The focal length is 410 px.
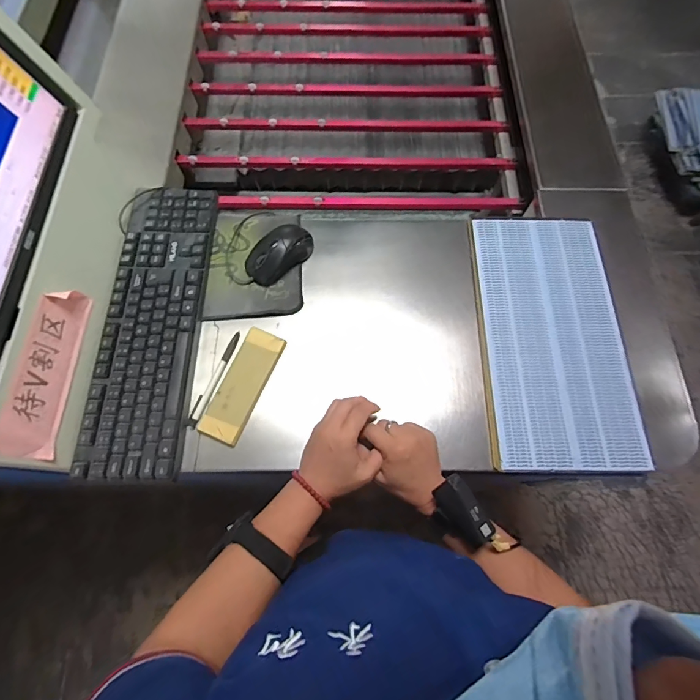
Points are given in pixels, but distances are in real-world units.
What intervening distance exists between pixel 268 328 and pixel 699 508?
1599 millimetres

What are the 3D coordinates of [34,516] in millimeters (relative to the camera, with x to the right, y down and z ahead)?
(-1024, 539, 1337)

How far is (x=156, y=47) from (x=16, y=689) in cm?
184.8

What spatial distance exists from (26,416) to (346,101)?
40.00 inches

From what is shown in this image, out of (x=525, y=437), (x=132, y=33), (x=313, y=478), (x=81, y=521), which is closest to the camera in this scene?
(x=313, y=478)

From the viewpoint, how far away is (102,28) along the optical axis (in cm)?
84.6

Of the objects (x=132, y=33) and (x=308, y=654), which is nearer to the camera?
(x=308, y=654)

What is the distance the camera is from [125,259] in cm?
59.1

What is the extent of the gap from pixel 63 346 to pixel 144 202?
0.253m

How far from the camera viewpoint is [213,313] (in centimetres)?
58.3

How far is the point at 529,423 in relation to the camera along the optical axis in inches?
20.87

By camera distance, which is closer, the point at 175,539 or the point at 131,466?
the point at 131,466

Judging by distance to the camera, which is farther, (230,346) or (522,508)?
(522,508)

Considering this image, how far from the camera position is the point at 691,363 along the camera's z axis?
5.114 ft

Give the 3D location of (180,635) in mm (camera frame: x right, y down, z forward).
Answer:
(-143, 241, 348)

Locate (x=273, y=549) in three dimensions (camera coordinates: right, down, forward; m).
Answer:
(-0.080, 0.206, 0.426)

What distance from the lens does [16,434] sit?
1.451ft

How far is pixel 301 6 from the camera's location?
3.355 feet

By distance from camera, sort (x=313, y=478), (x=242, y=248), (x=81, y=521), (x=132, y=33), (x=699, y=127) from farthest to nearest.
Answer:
(x=699, y=127)
(x=81, y=521)
(x=132, y=33)
(x=242, y=248)
(x=313, y=478)

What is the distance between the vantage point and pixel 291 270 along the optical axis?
0.607 m

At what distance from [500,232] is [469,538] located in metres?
0.441

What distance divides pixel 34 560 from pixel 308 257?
55.94 inches

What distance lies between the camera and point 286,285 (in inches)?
23.62
